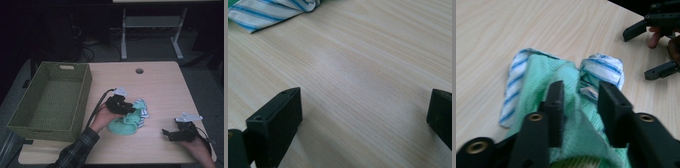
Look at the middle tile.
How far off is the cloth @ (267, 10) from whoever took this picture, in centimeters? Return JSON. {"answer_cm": 14.1}
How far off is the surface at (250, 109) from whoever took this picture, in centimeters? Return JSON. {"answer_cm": 11.0}
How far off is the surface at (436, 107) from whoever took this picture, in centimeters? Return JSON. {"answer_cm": 7.7}
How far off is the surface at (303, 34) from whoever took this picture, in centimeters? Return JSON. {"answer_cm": 14.2}
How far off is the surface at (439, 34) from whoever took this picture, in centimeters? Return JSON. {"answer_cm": 13.4}
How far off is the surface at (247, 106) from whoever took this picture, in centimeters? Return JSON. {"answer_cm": 11.1}
